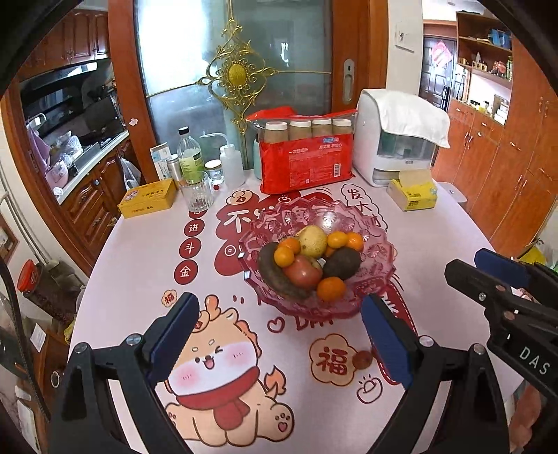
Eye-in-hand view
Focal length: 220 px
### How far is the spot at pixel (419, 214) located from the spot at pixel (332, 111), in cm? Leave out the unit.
42.8

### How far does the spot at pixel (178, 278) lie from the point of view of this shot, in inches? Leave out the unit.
16.0

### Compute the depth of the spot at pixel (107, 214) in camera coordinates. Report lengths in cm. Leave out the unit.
126.0

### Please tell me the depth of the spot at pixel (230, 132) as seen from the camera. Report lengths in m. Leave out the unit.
0.645

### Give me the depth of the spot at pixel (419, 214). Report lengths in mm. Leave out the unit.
520

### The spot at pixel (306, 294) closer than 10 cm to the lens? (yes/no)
No.

